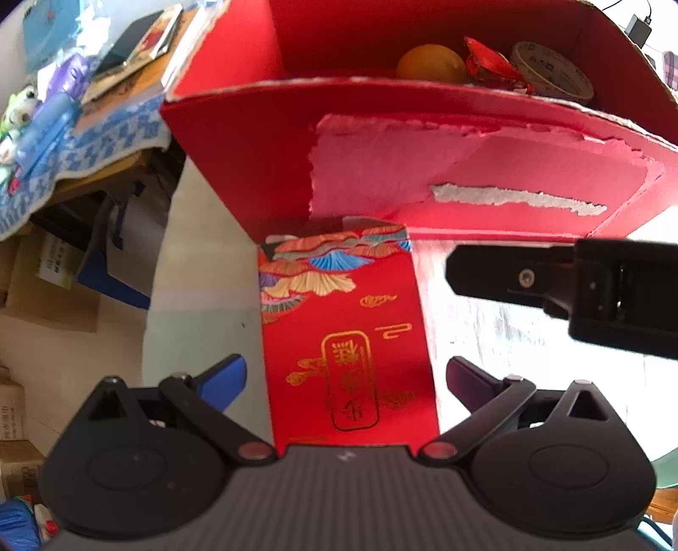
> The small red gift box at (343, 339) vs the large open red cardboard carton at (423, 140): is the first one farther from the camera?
yep
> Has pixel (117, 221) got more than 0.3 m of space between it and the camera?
yep
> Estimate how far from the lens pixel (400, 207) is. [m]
About 0.159 m from the camera.
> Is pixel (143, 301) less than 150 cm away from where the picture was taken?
yep
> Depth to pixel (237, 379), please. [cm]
I'd say 12.2 cm.
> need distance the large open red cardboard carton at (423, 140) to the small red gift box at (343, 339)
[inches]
Approximately 3.7 in.
